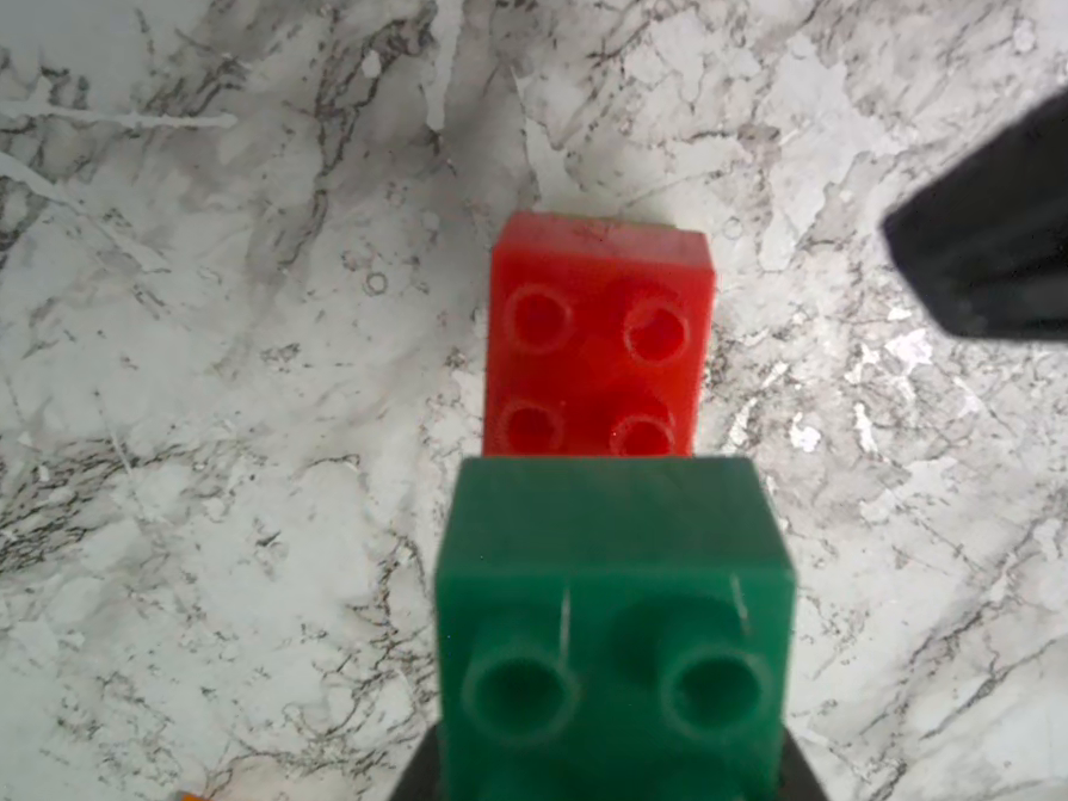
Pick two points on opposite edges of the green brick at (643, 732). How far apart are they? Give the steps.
Real size ≈ 3.0 cm
Edges: (442, 732), (781, 732)
Size in pixels = 781 - 442 = 339 px
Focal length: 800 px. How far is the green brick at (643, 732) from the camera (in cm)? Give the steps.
Depth = focal length × real size / size in pixels = 800 × 3.0 / 339 = 7.1 cm
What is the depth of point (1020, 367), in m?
0.190
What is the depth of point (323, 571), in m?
0.218
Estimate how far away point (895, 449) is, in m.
0.199
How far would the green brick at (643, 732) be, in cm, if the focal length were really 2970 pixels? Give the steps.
Depth = focal length × real size / size in pixels = 2970 × 3.0 / 339 = 26.3 cm
